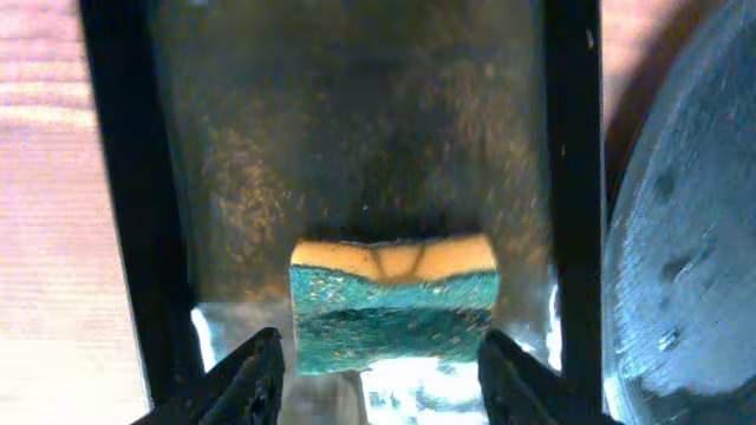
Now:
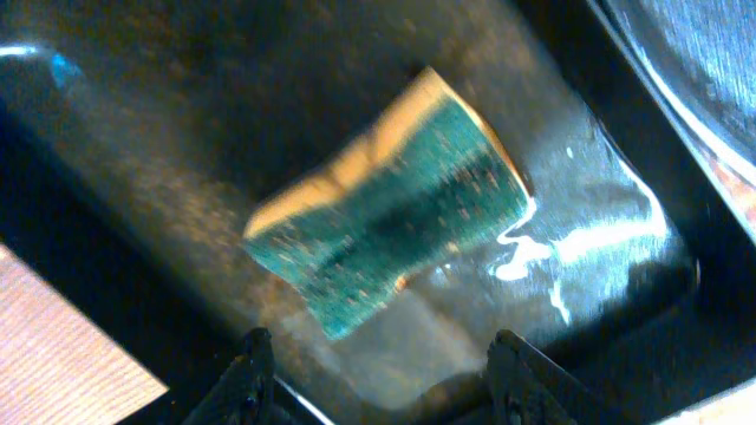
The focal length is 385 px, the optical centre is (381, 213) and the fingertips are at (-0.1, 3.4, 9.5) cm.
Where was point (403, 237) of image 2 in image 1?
[402, 330]
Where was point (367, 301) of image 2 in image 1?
[349, 362]
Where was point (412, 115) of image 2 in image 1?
[467, 262]
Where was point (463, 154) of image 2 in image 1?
[477, 303]
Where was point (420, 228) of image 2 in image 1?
[418, 332]
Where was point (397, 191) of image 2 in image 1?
[421, 300]
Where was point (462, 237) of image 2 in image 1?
[444, 355]
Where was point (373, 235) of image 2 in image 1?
[382, 317]
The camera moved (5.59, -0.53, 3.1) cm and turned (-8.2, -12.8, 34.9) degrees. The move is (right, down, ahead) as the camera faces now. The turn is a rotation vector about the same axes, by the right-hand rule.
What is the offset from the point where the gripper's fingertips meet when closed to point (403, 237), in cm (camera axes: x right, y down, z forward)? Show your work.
Same point in image 1: (402, 330)
Lens distortion: small
With the camera's turn undone = (402, 330) rotated by (8.2, 12.8, -34.9) degrees = (533, 220)
Shift in x = 533 − 403 = 130 px
Pixels from centre = 533 − 381 = 152 px
Depth = (focal length × move right − pixels from centre × move ahead) / shift = (385 × 5.59 − 152 × 3.1) / 130 = (2152.15 − 471.2) / 130 = 1680.95 / 130 = 12.9 cm
Right of the camera = (x − centre x) × depth / focal length = (403 − 381) × 12.9 / 385 = 0.7 cm
Down from the camera = (y − centre y) × depth / focal length = (237 − 213) × 12.9 / 385 = 0.8 cm
From the fingertips = (right, down, depth) − fingertips = (0.7, 0.8, 12.9) − (-0.1, 3.4, 9.5) = (0.8, -2.6, 3.4) cm
Between the fingers? no
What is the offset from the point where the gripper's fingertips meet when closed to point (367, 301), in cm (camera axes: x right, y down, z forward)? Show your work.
Same point in image 1: (349, 362)
Lens distortion: small
With the camera's turn undone = (349, 362) rotated by (8.2, 12.8, -34.9) degrees = (504, 274)
Shift in x = 504 − 367 = 137 px
Pixels from centre = 504 − 381 = 123 px
Depth = (focal length × move right − pixels from centre × move ahead) / shift = (385 × 5.59 − 123 × 3.1) / 137 = (2152.15 − 381.3) / 137 = 1770.85 / 137 = 12.9 cm
Right of the camera = (x − centre x) × depth / focal length = (367 − 381) × 12.9 / 385 = -0.5 cm
Down from the camera = (y − centre y) × depth / focal length = (301 − 213) × 12.9 / 385 = 2.9 cm
From the fingertips = (right, down, depth) − fingertips = (-0.5, 2.9, 12.9) − (-0.1, 3.4, 9.5) = (-0.4, -0.5, 3.4) cm
Between the fingers? no
